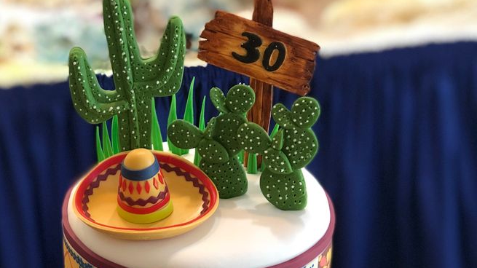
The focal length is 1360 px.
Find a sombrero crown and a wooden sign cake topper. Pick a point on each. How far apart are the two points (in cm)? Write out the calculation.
Sombrero crown: pixel (143, 188), depth ≈ 86.2 cm
Wooden sign cake topper: pixel (259, 53), depth ≈ 90.4 cm
Offset in the image plane ≈ 12.0 cm
Depth offset = 90.4 - 86.2 = 4.2 cm
Straight-line distance = √(offset in the image plane² + depth offset²) = √(12.0² + 4.2²) = 12.7 cm
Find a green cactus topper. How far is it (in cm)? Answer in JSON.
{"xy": [127, 74], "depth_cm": 90.0}
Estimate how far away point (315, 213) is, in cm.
91.2
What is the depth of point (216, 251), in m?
0.86
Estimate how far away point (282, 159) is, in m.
0.89
